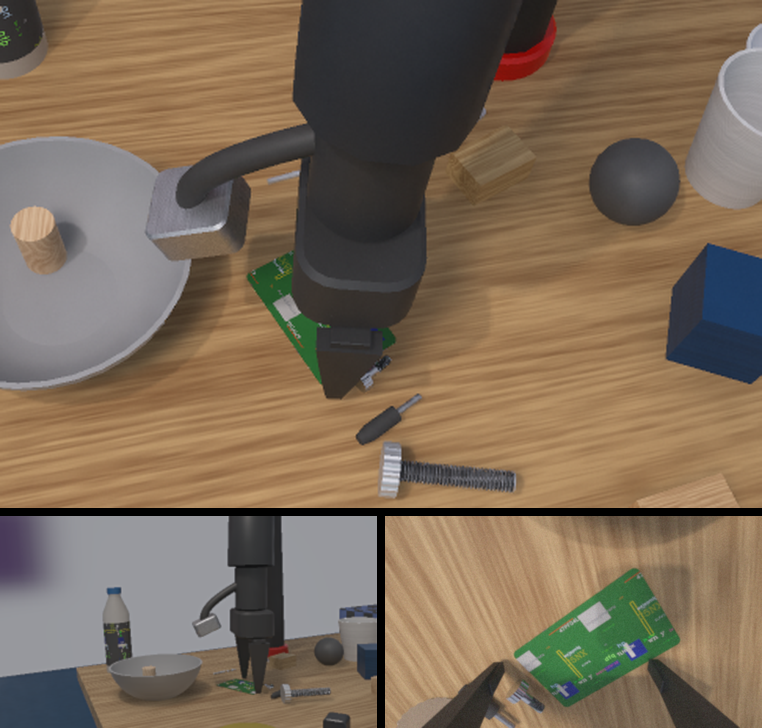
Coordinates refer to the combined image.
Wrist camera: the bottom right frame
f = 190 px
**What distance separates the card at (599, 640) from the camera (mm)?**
Roughly 112 millimeters

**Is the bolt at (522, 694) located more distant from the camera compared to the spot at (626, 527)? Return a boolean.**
True

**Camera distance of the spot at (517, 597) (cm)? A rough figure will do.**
Roughly 10 centimeters

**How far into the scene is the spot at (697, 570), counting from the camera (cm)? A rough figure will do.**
Roughly 10 centimeters

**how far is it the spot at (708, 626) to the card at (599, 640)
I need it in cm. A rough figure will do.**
Roughly 6 centimeters

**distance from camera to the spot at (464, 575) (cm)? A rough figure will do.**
Roughly 10 centimeters

